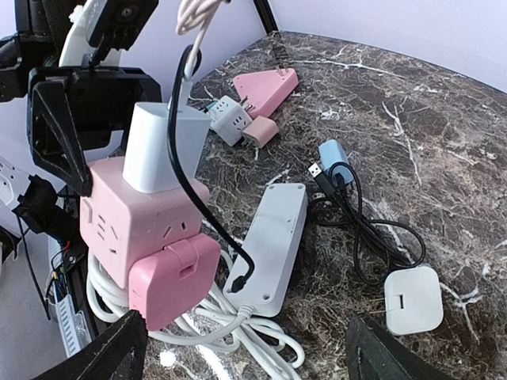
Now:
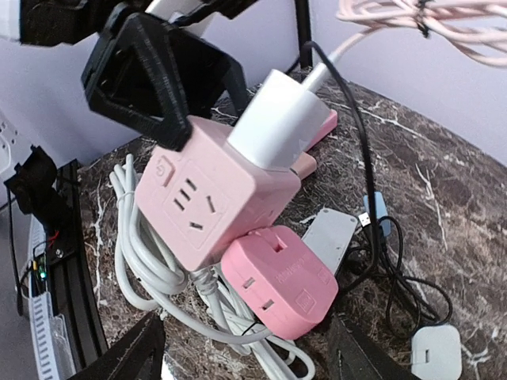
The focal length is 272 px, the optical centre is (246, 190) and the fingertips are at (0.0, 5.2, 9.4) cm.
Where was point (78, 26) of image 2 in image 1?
[19, 81]
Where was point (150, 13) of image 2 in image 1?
[60, 66]
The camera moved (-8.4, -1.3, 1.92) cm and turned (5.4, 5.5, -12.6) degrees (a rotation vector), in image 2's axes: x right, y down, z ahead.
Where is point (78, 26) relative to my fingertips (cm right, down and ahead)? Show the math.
Same point in image 1: (19, 81)
Lens distortion: too large to triangulate
Depth: about 17.7 cm
Right of the camera: about -14.7 cm
Down from the camera: about -14.4 cm
Offset = (right, down, depth) - fingertips = (-14.7, -14.4, 17.7) - (0.0, 5.2, 9.4) = (-14.7, -19.6, 8.3) cm
If I closed now, would that point be between the fingertips? no
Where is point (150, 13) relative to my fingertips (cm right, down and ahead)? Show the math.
Same point in image 1: (60, 66)
Lens distortion: too large to triangulate
Depth: about 14.7 cm
Right of the camera: about -6.4 cm
Down from the camera: about -11.9 cm
Offset = (right, down, depth) - fingertips = (-6.4, -11.9, 14.7) - (0.0, 5.2, 9.4) = (-6.4, -17.1, 5.3) cm
If I closed now, would that point be between the fingertips? no
